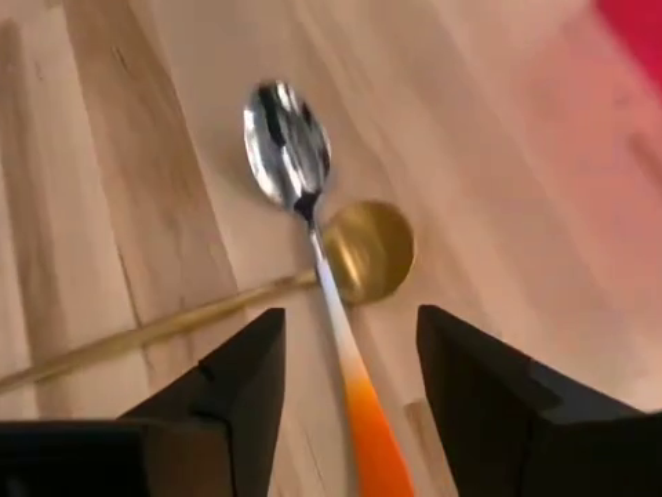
the orange-handled spoon at (302,152) in-plane gripper correction: 1.5 cm left, 2.8 cm up
lateral gap from the gripper to the orange handle at (362,413): 0.8 cm right
the orange-handled spoon at (302,152) forward offset from the fingertips along the approach axis: 9.3 cm
end effector approach distance the gold spoon at (373,251): 7.2 cm
Image vertical correction to aim the gripper at the orange handle at (362,413): down
TCP advance needed to reach the orange handle at (362,413): 3.9 cm
